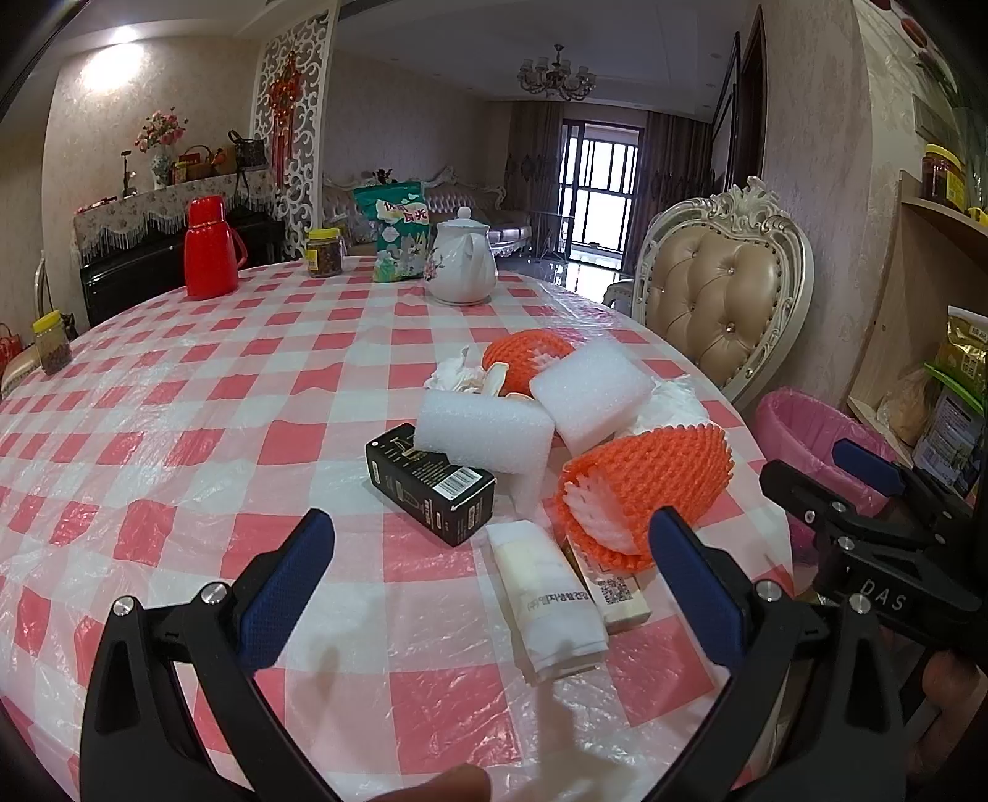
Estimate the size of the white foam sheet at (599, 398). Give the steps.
Physical size ≈ 5.9 cm
Edges: (570, 354), (619, 428)
Size in the image = √((619 − 570)² + (428 − 354)²) = 89 px
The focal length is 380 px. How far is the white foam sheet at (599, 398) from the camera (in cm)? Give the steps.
Depth = focal length × physical size ÷ size in the image = 380 × 5.9 ÷ 89 = 25.2 cm
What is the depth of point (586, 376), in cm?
24.1
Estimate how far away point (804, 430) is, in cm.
44.9
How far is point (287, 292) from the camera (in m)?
0.683
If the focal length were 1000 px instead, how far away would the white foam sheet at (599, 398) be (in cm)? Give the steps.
Depth = focal length × physical size ÷ size in the image = 1000 × 5.9 ÷ 89 = 66.3 cm
